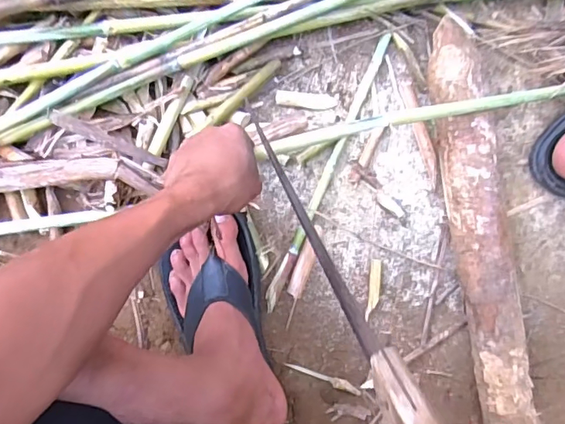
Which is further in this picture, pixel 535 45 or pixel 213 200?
pixel 535 45

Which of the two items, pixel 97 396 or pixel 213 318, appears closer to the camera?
pixel 97 396

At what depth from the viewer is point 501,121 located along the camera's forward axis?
0.61 meters

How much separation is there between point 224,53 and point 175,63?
0.06 metres

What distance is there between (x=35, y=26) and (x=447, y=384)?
25.27 inches

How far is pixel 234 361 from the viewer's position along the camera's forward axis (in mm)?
470

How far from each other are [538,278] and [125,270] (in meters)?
0.51

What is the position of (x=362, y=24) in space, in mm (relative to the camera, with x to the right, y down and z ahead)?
(97, -227, 595)

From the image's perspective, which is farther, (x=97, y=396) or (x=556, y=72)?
(x=556, y=72)

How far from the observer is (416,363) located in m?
0.60

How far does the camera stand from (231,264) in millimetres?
521

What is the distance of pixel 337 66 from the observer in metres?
0.60

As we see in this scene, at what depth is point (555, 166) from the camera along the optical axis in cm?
58.1

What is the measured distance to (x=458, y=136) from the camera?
55.3cm

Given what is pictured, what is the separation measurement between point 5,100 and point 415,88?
0.48 meters

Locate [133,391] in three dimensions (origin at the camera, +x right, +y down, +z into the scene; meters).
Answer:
(-0.123, 0.149, 0.405)

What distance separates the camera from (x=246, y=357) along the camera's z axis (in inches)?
19.20

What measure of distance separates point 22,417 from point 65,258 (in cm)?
9.0

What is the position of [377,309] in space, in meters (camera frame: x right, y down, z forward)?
(0.115, 0.118, 0.595)

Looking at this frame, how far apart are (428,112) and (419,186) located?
10.7 centimetres

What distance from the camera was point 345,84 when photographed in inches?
23.47

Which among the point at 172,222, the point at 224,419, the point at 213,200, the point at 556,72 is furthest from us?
the point at 556,72

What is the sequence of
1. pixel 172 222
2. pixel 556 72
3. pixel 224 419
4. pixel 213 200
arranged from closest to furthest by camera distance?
1. pixel 172 222
2. pixel 213 200
3. pixel 224 419
4. pixel 556 72
